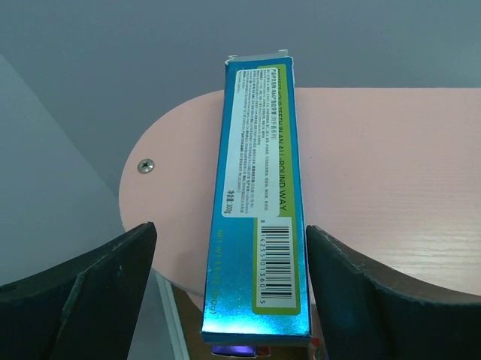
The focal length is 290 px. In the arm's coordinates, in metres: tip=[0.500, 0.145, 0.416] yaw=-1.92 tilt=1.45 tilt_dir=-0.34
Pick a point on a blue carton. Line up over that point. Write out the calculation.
Blue carton: at (256, 301)
Going straight down, the gripper lands at: (229, 230)
Gap right in the picture ~ 0.013 m
Gap up in the picture ~ -0.035 m
Picture right, in the arm's axes = (cos(yaw), sin(yaw)) = (cos(-1.92), sin(-1.92)) = (-0.342, -0.940)
Picture up, in the arm's axes = (-sin(yaw), cos(yaw)) = (0.940, -0.342)
Move = gap right * picture right + gap up * picture up = 0.013 * (-0.342, -0.940) + (-0.035) * (0.940, -0.342) = (-0.037, 0.000) m
Goal = tip + move = (0.500, 0.145) + (-0.037, 0.000) = (0.463, 0.145) m
Length of the move = sqrt((-0.037)**2 + 0.000**2) = 0.037 m
Lined up to begin with (within 0.02 m)? 0.037 >= 0.02, so no
